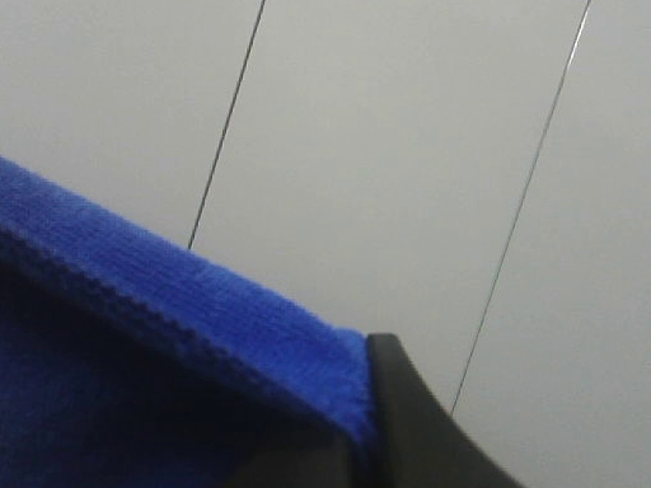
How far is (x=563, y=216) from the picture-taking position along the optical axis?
82.5 centimetres

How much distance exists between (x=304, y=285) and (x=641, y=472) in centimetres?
51.1

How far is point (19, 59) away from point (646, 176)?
875 millimetres

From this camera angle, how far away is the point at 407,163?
0.85 meters

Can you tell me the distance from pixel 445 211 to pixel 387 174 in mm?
94

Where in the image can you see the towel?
(103, 365)

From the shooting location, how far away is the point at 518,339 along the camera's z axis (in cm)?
85.1

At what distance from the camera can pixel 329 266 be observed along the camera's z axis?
88.4cm

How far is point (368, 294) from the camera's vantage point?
0.88 meters

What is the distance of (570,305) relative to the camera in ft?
2.74

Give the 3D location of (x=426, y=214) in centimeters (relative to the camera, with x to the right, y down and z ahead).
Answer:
(13.7, -4.1, 85.5)

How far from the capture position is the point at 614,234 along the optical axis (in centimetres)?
81.7

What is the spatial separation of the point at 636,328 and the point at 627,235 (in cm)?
12.2

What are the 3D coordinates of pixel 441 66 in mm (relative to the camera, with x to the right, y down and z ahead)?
(155, -237, 834)

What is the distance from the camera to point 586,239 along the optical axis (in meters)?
0.82
